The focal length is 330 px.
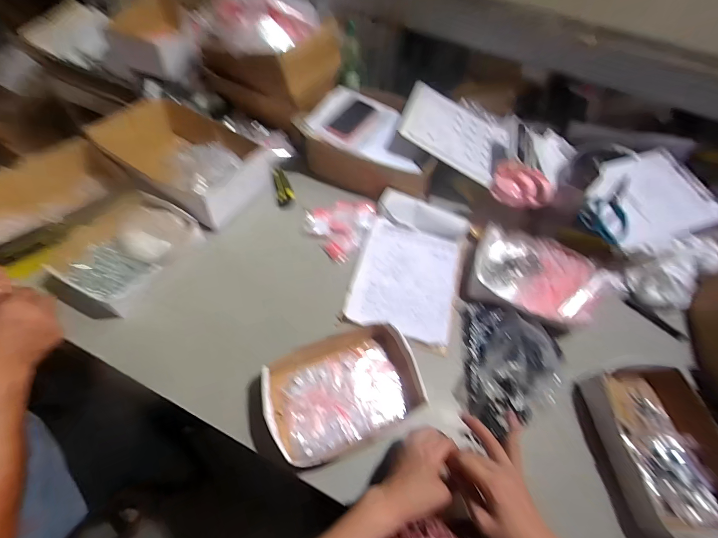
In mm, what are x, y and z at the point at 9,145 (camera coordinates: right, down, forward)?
(-1685, -596, 1613)

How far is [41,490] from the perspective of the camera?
1.957 ft

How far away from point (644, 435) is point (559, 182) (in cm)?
55.7

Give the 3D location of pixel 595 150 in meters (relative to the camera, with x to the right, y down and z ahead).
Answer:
(0.597, -0.301, 0.845)

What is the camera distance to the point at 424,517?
44.7 centimetres

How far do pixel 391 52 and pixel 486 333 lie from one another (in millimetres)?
826

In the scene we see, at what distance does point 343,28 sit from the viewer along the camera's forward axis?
96.1 centimetres

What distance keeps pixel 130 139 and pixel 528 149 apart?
1006 millimetres

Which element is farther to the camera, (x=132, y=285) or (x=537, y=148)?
(x=537, y=148)

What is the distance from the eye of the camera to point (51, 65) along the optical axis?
114.2 cm

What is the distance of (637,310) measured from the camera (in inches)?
27.82

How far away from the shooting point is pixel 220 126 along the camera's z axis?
0.821 m

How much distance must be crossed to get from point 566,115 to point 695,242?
0.509 meters

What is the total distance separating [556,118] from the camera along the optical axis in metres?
1.001

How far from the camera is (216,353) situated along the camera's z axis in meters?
0.667

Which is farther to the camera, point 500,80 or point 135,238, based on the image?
point 500,80

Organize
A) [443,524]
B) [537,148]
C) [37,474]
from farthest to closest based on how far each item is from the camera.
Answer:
1. [537,148]
2. [37,474]
3. [443,524]

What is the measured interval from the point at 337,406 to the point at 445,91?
1.050 meters

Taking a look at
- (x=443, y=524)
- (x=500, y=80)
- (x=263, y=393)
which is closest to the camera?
(x=443, y=524)

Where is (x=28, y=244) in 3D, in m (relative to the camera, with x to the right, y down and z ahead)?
(-0.624, -0.046, 0.632)

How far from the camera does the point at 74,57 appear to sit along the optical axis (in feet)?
3.597

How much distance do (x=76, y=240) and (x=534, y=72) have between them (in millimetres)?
1178
